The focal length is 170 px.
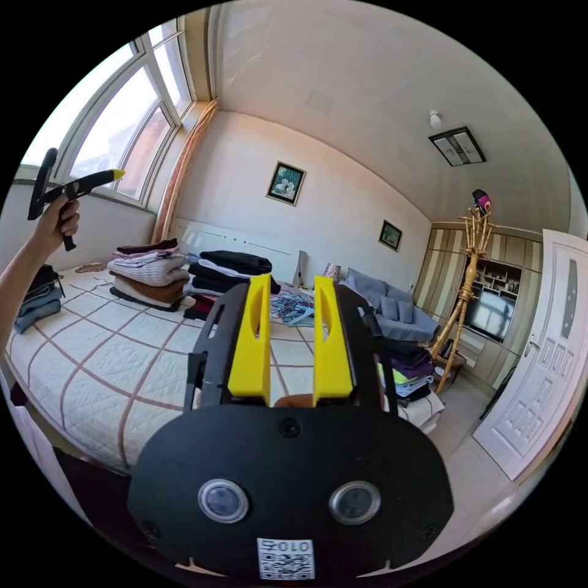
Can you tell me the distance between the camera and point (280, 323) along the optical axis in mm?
926

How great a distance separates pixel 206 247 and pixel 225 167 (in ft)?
3.810

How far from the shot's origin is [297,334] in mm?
840

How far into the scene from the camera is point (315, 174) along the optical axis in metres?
2.188

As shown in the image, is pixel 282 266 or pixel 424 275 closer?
pixel 282 266

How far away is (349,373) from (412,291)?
424.4 centimetres

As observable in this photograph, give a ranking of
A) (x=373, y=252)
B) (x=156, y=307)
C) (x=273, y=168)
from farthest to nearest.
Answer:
(x=373, y=252)
(x=273, y=168)
(x=156, y=307)

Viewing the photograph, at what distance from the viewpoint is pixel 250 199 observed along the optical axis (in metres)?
2.081

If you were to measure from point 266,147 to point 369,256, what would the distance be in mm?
2426

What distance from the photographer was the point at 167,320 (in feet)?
1.852

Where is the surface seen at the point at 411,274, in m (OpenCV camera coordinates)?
(2.555, -0.579, 3.212)

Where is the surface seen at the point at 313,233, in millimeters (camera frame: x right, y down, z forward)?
(295, -1014, 2451)

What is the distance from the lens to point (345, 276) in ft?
8.780

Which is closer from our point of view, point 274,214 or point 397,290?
point 274,214

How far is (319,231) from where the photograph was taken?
246.7 cm

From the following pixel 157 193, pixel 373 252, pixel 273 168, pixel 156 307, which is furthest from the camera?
pixel 373 252

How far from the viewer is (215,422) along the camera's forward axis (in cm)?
4.4

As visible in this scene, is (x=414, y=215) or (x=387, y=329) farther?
(x=414, y=215)

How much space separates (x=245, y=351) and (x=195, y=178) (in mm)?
2700

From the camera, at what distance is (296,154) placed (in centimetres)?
201.2

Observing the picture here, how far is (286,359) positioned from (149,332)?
19.47 inches

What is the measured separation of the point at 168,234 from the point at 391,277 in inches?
146.97

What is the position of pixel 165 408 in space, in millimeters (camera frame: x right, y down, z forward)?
(-261, 217, 246)
